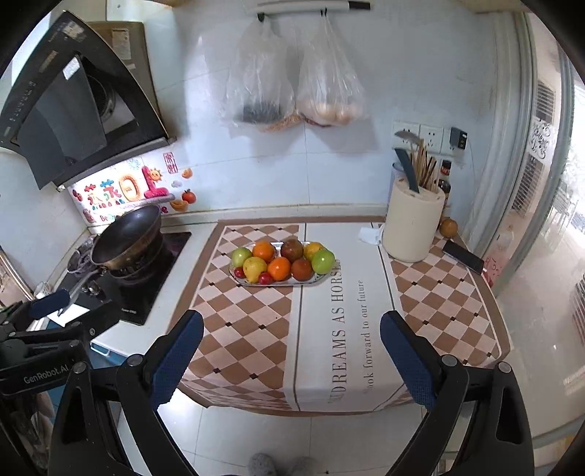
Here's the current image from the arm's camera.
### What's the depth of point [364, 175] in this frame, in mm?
675 mm

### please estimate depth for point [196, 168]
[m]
0.696 m

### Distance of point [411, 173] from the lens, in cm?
47.8 cm

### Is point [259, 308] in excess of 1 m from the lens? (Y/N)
N

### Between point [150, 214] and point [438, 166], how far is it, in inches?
39.6 in

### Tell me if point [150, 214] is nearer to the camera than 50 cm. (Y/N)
N

